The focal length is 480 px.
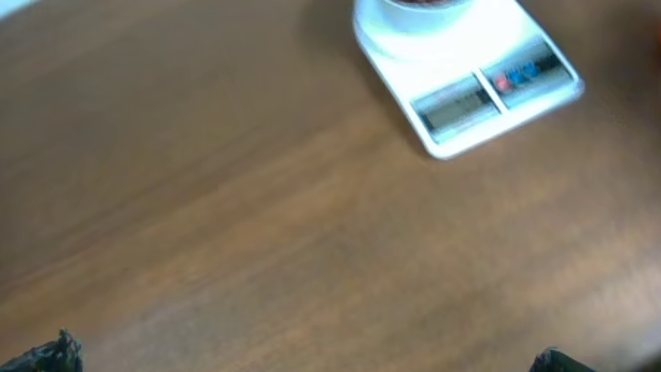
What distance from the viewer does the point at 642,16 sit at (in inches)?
19.05

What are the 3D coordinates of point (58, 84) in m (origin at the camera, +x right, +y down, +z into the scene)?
(-0.333, -0.124, 0.574)

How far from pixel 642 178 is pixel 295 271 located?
1.009 ft

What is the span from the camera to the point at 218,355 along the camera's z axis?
0.40 metres

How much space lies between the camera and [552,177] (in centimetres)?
42.5

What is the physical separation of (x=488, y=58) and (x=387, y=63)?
0.309 feet

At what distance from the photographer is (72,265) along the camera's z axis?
459mm

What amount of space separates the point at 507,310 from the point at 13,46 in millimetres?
672

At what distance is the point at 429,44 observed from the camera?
0.46 meters

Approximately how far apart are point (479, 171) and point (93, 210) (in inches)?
15.13

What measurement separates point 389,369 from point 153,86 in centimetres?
40.1

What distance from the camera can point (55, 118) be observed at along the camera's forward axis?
1.805 feet

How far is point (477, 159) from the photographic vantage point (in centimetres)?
44.3

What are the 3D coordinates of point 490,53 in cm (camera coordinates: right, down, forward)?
(15.2, -12.6, 46.5)

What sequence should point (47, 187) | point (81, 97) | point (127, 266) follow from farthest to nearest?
point (81, 97) > point (47, 187) > point (127, 266)

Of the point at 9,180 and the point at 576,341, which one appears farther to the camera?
the point at 9,180

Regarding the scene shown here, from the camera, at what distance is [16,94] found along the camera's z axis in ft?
1.90

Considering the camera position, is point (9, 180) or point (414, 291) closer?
point (414, 291)

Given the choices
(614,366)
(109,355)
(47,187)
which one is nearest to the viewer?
(614,366)

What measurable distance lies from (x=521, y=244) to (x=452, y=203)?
0.07 meters

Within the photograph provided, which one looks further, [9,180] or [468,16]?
[9,180]

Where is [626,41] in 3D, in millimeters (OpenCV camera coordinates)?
(286, -139, 474)

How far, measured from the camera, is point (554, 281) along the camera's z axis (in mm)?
387
